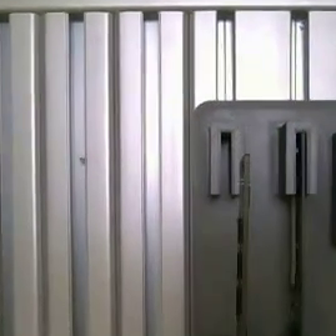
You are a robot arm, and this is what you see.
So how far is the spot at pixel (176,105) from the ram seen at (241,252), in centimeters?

Best guess: 8.6cm.

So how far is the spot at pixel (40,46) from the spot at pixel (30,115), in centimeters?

Best guess: 3.8cm.

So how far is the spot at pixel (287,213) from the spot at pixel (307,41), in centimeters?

Best guess: 9.3cm.

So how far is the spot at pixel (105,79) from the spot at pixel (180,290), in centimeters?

Best guess: 12.1cm.

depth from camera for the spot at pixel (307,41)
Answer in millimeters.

Its depth is about 268mm.

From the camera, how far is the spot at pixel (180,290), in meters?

It's roughly 0.261m from the lens.

